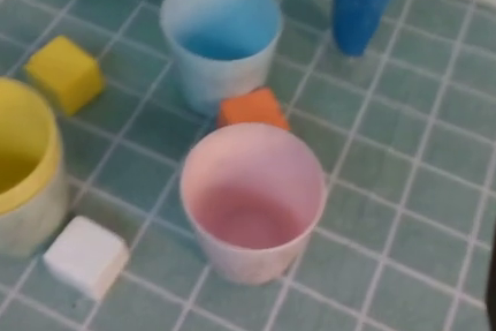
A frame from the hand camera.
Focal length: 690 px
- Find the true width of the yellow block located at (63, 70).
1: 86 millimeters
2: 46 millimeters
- 2
